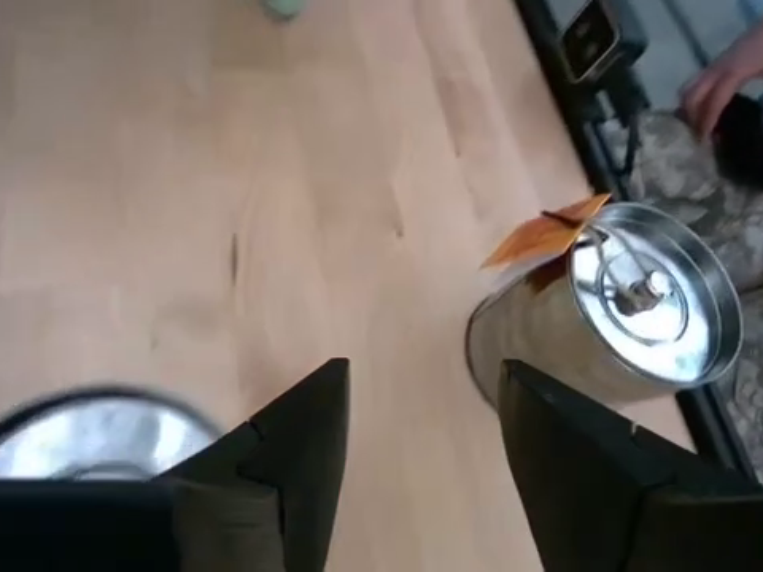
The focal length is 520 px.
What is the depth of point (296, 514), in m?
0.065
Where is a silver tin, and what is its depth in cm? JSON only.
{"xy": [636, 343], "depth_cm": 18.9}
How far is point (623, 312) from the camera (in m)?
0.191
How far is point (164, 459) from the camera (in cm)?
12.3
